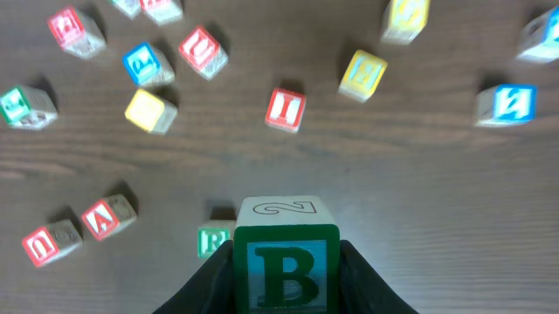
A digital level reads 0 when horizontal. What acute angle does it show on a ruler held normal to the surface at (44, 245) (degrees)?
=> About 89°.
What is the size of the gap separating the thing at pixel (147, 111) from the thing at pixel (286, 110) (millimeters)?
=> About 93 mm.
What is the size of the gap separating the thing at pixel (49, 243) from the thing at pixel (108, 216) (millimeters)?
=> About 35 mm.
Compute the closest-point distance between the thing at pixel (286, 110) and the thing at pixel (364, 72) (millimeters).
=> About 34 mm.
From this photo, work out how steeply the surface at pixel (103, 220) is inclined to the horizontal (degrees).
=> About 0°.
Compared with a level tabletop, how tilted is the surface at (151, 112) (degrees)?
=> About 2°.
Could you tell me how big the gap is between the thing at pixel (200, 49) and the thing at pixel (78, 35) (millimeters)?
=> About 93 mm.
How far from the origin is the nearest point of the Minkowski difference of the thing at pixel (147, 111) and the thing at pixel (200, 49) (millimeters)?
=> About 40 mm.
